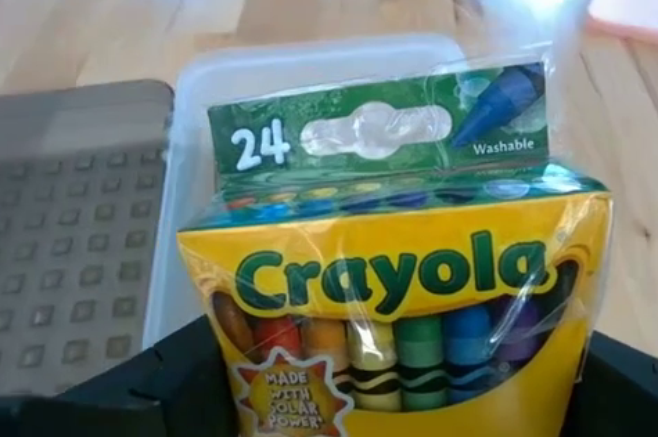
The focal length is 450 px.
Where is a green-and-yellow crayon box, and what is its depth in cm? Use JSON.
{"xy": [395, 278], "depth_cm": 6.9}
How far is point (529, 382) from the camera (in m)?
0.07
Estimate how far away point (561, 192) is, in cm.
6.7
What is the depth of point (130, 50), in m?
0.29
